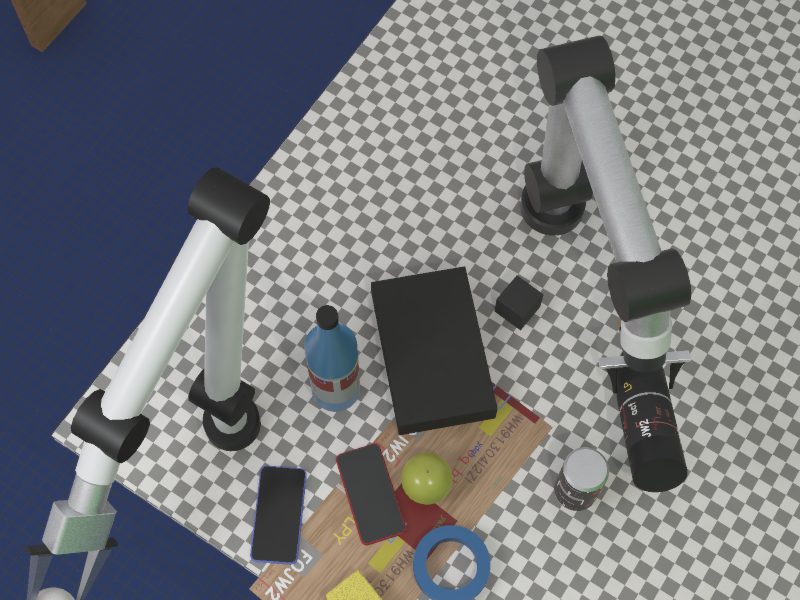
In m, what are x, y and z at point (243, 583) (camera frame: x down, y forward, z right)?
(0.609, 2.780, -0.336)

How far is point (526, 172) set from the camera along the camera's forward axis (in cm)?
207.2

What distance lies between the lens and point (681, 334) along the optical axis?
2062 mm

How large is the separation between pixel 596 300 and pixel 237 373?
623 mm

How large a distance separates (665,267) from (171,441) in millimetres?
799

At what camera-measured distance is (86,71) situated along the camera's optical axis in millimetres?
3284

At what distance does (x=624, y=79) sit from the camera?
224.9cm

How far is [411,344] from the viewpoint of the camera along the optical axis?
2000 millimetres

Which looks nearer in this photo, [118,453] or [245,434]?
[118,453]

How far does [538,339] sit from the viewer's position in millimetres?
2057

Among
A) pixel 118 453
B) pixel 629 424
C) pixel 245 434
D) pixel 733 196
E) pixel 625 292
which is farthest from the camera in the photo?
pixel 733 196

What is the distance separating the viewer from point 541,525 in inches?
76.37

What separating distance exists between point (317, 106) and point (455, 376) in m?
0.560

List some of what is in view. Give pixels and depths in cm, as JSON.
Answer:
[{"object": "box", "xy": [433, 351], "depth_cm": 199.5}, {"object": "phone", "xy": [370, 494], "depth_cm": 194.8}]

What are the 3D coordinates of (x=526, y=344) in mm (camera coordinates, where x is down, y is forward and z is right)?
(71, 2054, 201)

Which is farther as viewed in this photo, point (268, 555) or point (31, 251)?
point (31, 251)

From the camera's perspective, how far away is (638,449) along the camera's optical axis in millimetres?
1789

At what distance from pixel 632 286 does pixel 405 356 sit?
16.96 inches
